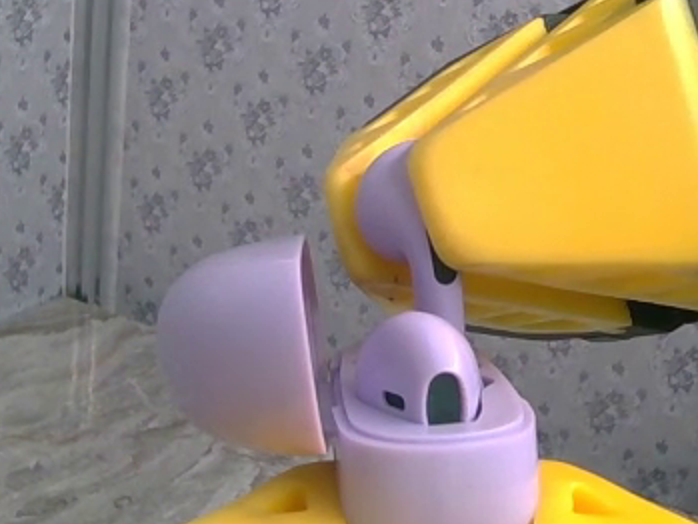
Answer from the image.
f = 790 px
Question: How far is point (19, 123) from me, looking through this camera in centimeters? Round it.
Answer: 80

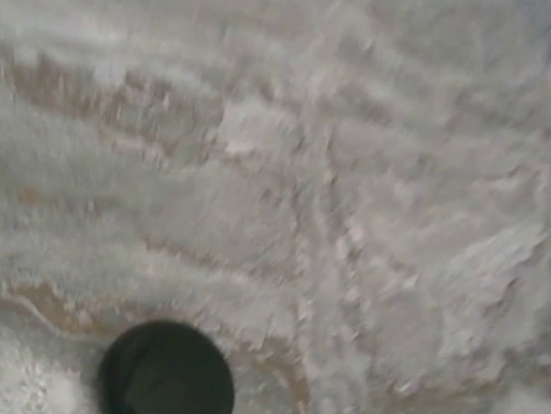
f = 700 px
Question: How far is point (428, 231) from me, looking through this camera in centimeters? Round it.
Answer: 39

